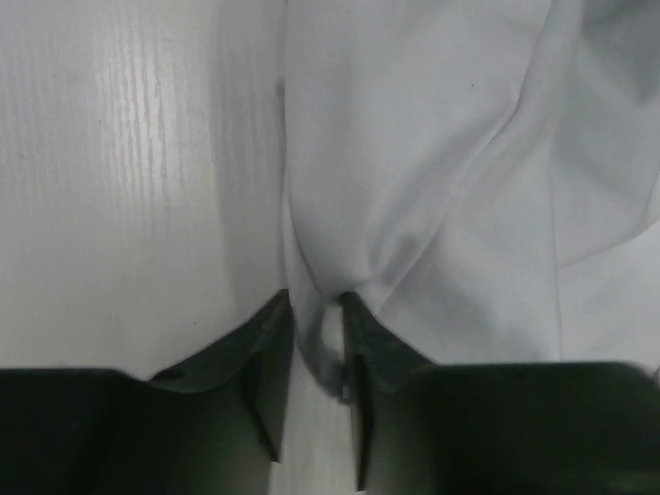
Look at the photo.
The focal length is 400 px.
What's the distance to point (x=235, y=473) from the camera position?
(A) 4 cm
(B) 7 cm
B

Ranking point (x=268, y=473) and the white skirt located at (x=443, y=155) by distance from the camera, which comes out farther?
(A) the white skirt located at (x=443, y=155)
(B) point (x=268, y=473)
A

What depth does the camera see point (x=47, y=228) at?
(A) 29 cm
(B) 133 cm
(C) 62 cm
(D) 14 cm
D

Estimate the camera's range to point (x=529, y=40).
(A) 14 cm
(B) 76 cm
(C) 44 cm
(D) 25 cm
A

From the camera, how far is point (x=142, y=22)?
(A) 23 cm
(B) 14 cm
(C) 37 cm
B

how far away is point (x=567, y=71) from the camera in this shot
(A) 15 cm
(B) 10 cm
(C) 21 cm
A

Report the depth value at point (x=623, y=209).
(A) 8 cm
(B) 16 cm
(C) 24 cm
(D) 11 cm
B

